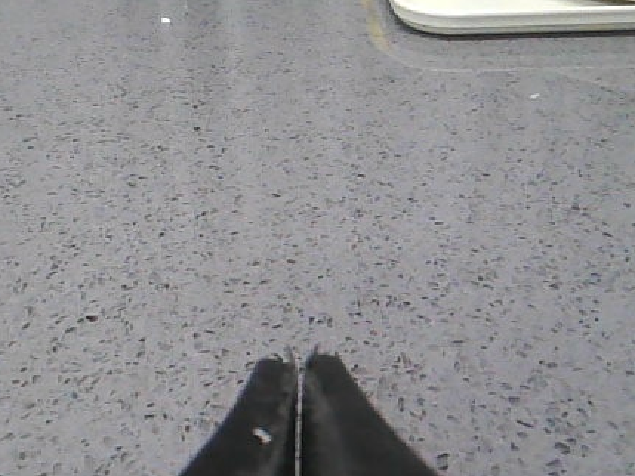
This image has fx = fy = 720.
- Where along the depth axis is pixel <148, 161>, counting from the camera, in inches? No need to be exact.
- about 11 in
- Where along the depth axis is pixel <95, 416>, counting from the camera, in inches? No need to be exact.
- about 7 in
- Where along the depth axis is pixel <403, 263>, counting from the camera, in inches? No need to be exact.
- about 9 in
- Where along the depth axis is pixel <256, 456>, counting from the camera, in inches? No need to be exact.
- about 3 in
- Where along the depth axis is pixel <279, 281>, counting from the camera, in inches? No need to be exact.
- about 8 in
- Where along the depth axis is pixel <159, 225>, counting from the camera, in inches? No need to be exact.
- about 9 in
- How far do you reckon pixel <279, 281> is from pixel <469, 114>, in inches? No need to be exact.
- about 5 in
